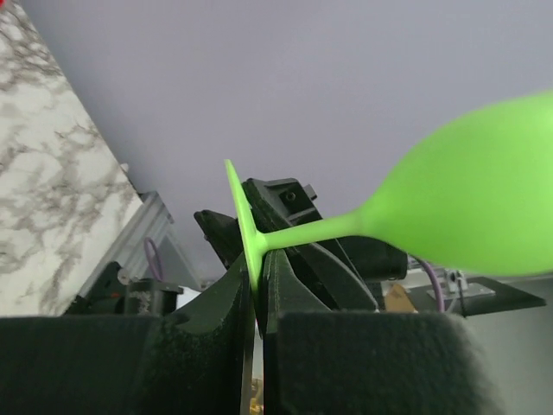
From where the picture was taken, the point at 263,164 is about 0.683m away.
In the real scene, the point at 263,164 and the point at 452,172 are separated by 0.564m, point to point.
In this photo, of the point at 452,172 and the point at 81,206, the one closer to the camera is the point at 452,172.
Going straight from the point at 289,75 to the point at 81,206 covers 0.407m.
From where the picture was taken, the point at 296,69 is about 0.567m away.
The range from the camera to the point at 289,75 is 0.573m.
